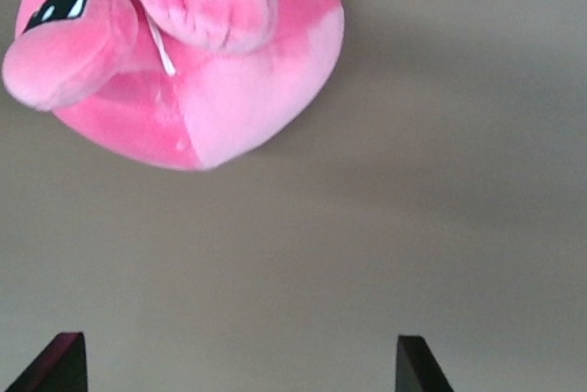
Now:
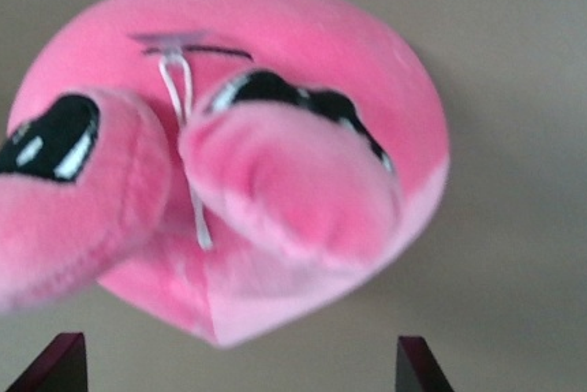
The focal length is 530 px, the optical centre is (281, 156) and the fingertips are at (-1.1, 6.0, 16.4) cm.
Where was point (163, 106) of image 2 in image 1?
out of view
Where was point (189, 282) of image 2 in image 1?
[166, 106]
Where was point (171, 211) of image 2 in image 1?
[143, 49]
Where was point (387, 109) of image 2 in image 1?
out of view
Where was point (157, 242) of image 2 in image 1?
[138, 83]
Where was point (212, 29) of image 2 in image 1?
out of view
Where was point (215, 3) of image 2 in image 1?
out of view
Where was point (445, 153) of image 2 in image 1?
[338, 5]
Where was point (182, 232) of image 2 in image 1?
[154, 68]
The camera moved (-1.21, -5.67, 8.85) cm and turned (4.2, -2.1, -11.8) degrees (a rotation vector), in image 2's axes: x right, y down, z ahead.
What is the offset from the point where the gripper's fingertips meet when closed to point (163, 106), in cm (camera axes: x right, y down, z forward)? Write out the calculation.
Same point in image 1: out of view, so can't triangulate
Depth by eye ≈ 14.1 cm
Right of the camera = (x − centre x) × depth ÷ focal length = (163 − 281) × 14.1 ÷ 530 = -3.1 cm
Down from the camera = (y − centre y) × depth ÷ focal length = (106 − 156) × 14.1 ÷ 530 = -1.3 cm
Offset = (right, down, depth) − fingertips = (-3.1, -1.3, 14.1) − (-1.1, 6.0, 16.4) = (-2.0, -7.3, -2.3) cm
Is that point where the fingertips would close? no
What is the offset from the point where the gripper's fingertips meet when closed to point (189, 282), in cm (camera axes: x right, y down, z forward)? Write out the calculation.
Same point in image 1: (166, 106)
Lens distortion: small
With the camera's turn undone = (166, 106) rotated by (-4.2, 2.1, 11.8) degrees = (195, 125)
Parallax in y = 125 − 282 = -157 px
Pixels from centre = 125 − 156 = -31 px
Depth = (focal length × move down − pixels from centre × move ahead) ÷ parallax = (530 × (-5.67) − (-31) × 8.85) ÷ (-157) = (-3005.1 − (-274.35)) ÷ (-157) = -2730.75 ÷ (-157) = 17.4 cm
Right of the camera = (x − centre x) × depth ÷ focal length = (189 − 281) × 17.4 ÷ 530 = -3.0 cm
Down from the camera = (y − centre y) × depth ÷ focal length = (282 − 156) × 17.4 ÷ 530 = 4.1 cm
Offset = (right, down, depth) − fingertips = (-3.0, 4.1, 17.4) − (-1.1, 6.0, 16.4) = (-1.9, -1.9, 1.0) cm
Is that point where the fingertips would close? maybe
